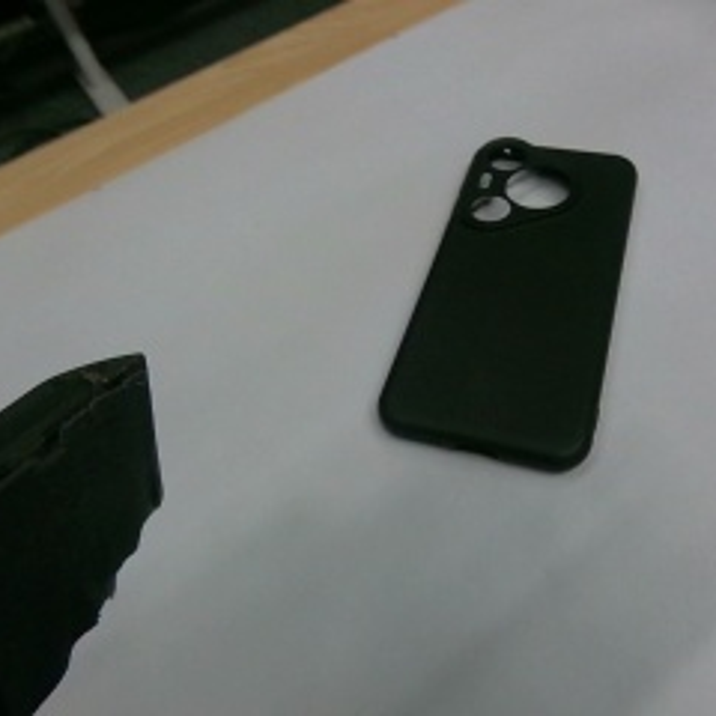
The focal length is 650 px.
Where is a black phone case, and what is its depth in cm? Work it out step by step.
Position in the image: (514, 299)
Edge pixels: (425, 281), (612, 319)
Size in pixels = √((612 − 425)² + (319 − 281)²) = 191 px
Physical size ≈ 7.6 cm
Distance from the camera = focal length × physical size ÷ size in pixels = 650 × 7.6 ÷ 191 = 25.9 cm
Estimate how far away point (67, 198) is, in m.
0.360
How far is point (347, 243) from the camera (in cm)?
30.0
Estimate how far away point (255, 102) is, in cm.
40.4
